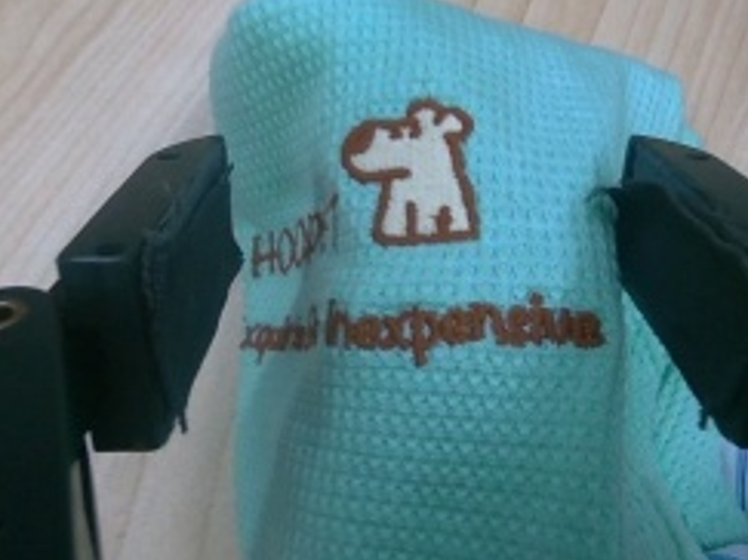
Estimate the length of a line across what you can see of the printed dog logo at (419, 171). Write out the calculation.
Actual size ≈ 1.7 cm
Opposite edges: (353, 176), (466, 169)
Size in the image = √((466 − 353)² + (176 − 169)²) = 113 px
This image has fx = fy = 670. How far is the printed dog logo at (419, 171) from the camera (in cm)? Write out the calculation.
Distance from the camera = focal length × actual size / size in the image = 670 × 1.7 / 113 = 10.1 cm
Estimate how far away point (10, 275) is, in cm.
15.7
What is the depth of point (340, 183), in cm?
10.0
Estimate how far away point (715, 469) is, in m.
0.13
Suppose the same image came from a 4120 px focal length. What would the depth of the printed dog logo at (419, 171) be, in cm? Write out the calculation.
Distance from the camera = focal length × actual size / size in the image = 4120 × 1.7 / 113 = 62.0 cm
